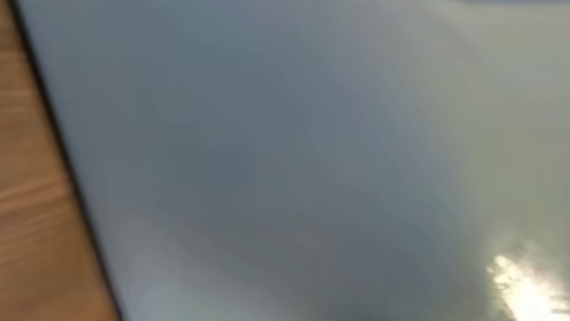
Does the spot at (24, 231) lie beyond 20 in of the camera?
no
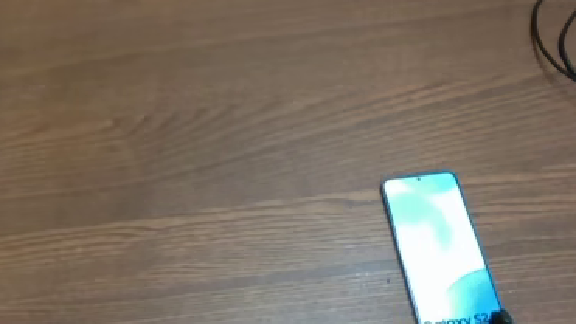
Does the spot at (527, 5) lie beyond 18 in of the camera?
yes
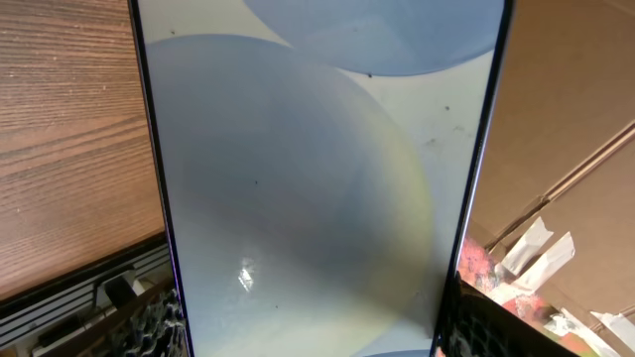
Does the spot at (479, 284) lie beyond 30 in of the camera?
yes
